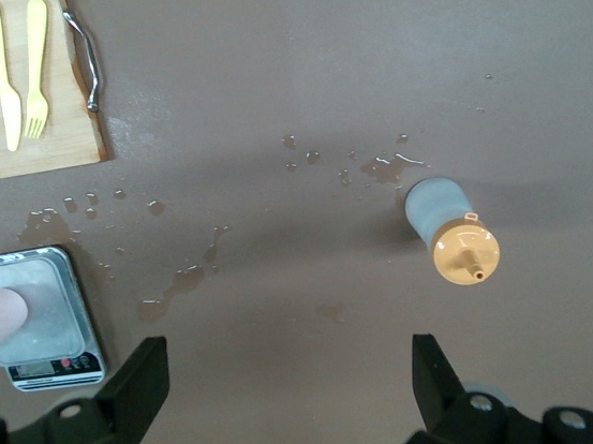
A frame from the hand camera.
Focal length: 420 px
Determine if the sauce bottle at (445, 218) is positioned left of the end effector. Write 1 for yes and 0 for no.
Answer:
0
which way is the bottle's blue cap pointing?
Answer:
The cap is yellow-orange, not blue; it points toward the gripper.
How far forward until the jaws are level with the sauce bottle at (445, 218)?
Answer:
~21.8 centimeters
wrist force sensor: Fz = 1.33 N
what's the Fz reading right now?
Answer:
The wrist force sensor reads an Fz of 1.33 N.
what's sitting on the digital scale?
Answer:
A pale pink, rounded object is on the scale, partly cut off by the left edge of the image.
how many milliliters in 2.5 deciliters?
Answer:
250 mL
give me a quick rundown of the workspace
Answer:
It's a grey surface with liquid splashed across the middle. There's a wooden board with utensils at the upper left, a digital scale at the lower left and a squeeze-style bottle on the right. Two black gripper fingers show at the bottom.
